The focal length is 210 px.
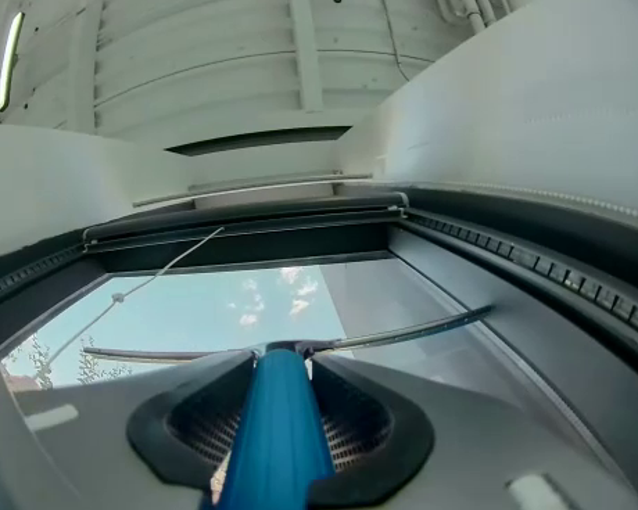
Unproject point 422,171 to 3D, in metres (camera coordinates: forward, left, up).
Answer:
(0.393, -0.211, 0.165)

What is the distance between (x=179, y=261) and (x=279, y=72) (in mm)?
1389

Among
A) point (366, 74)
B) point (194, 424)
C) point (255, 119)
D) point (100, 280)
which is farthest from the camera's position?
point (366, 74)

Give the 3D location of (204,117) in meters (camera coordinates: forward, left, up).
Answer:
(1.077, 0.713, 0.908)

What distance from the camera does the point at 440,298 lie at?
0.269 m

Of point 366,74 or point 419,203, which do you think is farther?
point 366,74

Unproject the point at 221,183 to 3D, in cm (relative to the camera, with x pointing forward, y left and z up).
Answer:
(95.1, 48.8, 36.7)

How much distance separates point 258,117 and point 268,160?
281 millimetres

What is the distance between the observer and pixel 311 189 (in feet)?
3.436

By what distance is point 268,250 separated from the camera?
1.191 feet

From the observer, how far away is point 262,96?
110.4 centimetres

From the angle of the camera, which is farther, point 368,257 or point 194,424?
point 368,257

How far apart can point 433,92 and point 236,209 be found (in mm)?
414

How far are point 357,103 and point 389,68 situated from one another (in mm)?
384

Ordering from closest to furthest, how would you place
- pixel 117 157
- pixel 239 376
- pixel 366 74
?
pixel 239 376
pixel 117 157
pixel 366 74

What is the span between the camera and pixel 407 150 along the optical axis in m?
0.431

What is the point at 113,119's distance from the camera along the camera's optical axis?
91.8cm

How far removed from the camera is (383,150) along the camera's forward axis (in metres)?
0.537

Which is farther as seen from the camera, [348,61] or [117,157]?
[348,61]

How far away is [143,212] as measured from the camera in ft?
1.732

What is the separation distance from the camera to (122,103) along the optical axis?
898mm

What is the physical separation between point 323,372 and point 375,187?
53.6cm

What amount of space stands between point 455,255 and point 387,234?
0.555 feet
